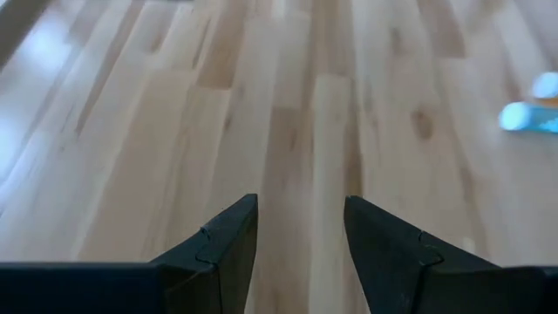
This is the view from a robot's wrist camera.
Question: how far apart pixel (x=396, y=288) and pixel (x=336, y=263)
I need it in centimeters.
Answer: 15.3

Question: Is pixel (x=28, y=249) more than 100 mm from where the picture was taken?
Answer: yep

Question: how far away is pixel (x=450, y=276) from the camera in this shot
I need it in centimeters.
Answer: 5.3

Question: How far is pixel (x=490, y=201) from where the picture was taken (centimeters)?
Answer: 24.2

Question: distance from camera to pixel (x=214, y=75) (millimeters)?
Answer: 302

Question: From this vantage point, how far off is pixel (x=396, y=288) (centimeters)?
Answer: 7.1

